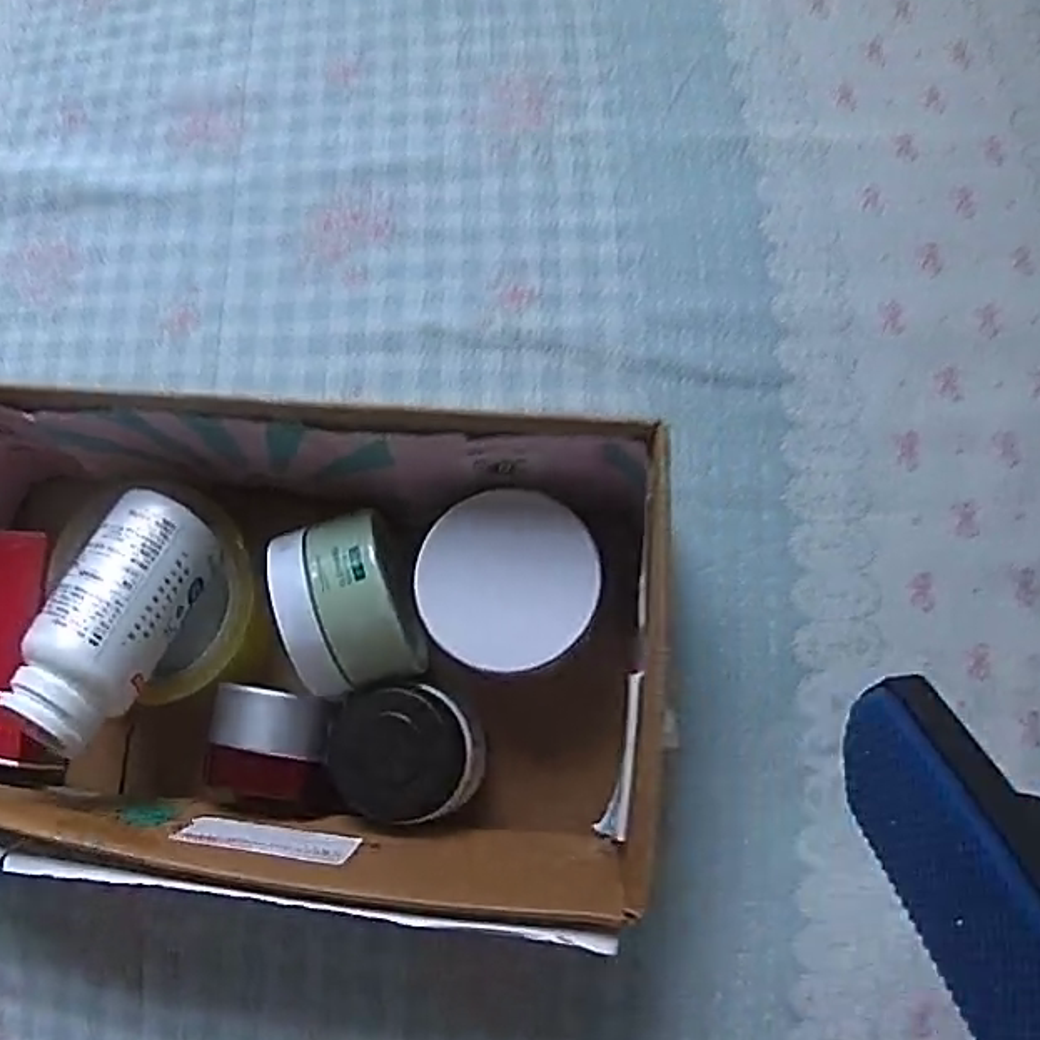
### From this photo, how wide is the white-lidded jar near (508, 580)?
About 7.0 cm.

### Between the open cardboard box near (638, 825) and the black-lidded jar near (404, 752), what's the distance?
Around 10.1 cm.

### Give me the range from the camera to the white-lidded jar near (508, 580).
Its depth is about 37.3 cm.

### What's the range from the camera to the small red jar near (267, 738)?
I'd estimate 37.6 cm.

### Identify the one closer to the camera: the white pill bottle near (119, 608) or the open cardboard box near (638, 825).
The open cardboard box is closest.

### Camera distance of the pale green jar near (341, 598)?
Approximately 37.3 cm.

